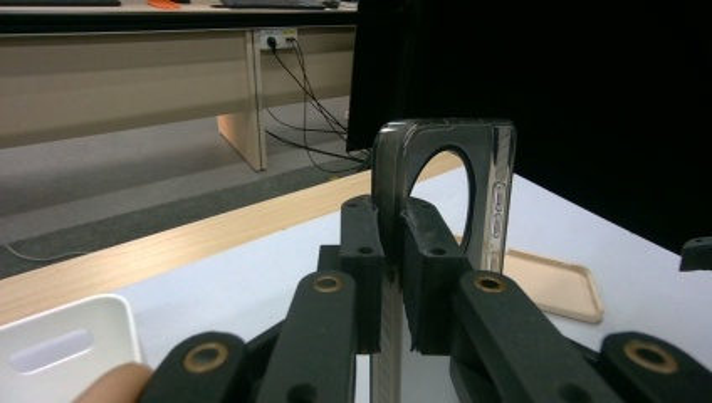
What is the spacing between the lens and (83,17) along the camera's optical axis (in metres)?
1.030

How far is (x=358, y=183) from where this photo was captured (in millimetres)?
597

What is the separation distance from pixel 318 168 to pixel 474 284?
6.182 ft

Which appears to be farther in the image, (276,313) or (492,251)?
(276,313)

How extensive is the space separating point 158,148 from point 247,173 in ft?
1.925

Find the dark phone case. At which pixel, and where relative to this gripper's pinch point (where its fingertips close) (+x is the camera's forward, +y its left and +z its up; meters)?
(445, 193), offset (0.435, -0.126, 0.019)

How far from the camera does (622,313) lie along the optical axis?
1.234ft

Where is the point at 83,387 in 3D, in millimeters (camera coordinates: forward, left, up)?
(250, 188, -128)

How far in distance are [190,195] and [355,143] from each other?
788 mm

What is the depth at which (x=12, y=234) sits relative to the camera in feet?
4.521

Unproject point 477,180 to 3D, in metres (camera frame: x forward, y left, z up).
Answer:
(0.123, -0.041, 0.007)

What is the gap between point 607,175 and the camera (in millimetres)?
950

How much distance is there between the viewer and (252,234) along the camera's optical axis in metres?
0.472

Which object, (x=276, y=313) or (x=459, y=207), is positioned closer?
(x=276, y=313)

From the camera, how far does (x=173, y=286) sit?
14.31 inches

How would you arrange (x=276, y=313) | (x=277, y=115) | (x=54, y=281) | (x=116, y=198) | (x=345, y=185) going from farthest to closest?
1. (x=277, y=115)
2. (x=116, y=198)
3. (x=345, y=185)
4. (x=54, y=281)
5. (x=276, y=313)

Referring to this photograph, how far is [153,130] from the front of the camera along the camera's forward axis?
2198 millimetres

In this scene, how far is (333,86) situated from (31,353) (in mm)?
1699
